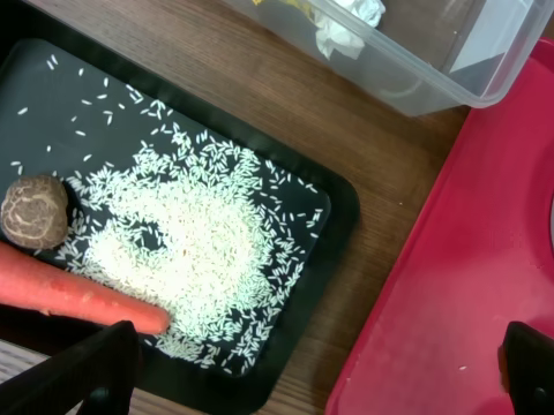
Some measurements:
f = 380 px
To tow the carrot closer to the centre of the photo, which side of it should the rope be tied to, left or right?
Options: right | left
right

If the wrist turned the camera toward the carrot, would it be turning right or left?
Options: right | left
left

